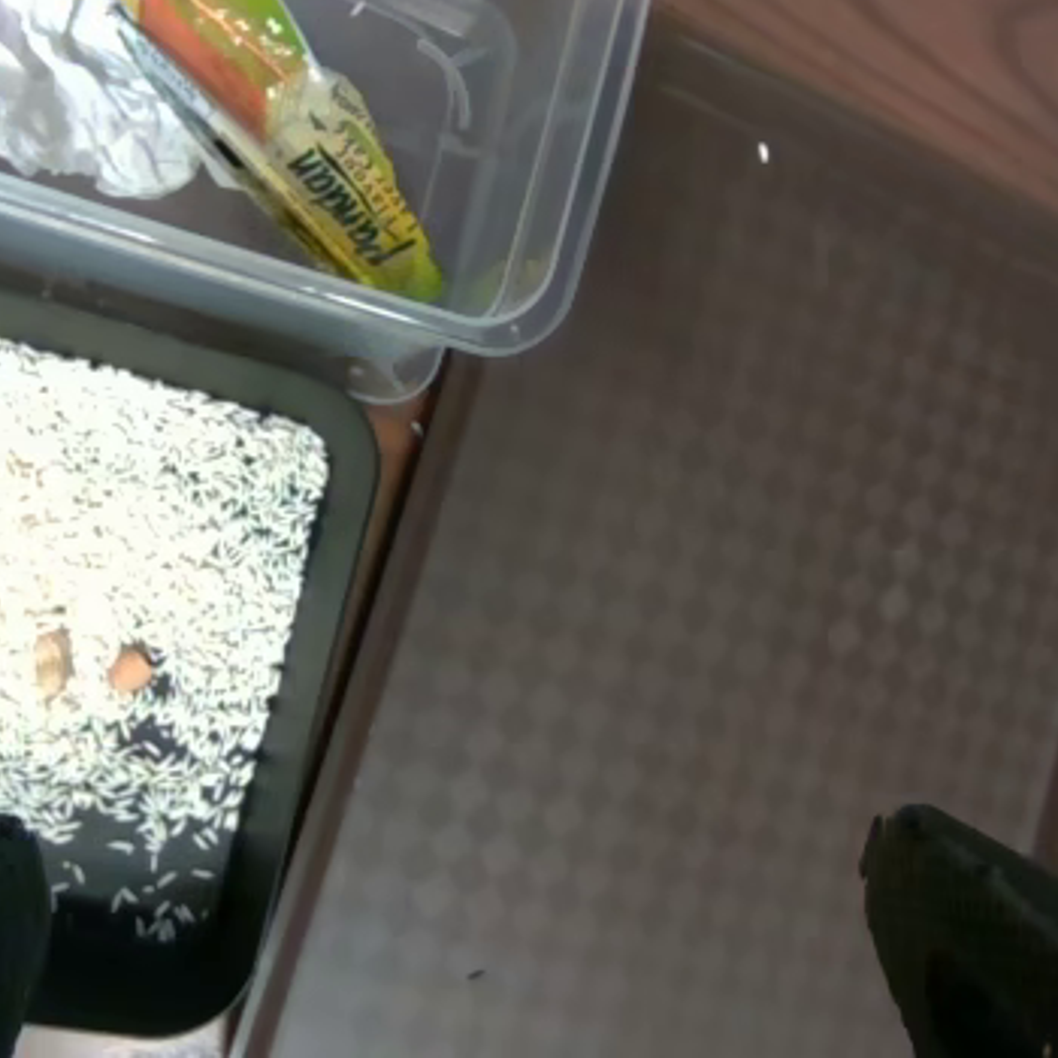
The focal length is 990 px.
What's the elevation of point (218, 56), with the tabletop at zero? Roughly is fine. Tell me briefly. Its height is 3 centimeters.
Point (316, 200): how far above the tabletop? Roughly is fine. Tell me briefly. It's 2 centimeters up.
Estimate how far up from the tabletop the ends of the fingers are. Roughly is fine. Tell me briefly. I'd estimate 22 centimeters.
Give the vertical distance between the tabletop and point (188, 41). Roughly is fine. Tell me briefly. Its height is 3 centimeters.
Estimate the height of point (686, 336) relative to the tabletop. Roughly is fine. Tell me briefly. It's 0 centimeters up.
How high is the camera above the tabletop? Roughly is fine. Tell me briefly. The camera is at 31 centimeters.
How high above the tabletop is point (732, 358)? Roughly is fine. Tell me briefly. It's 0 centimeters up.
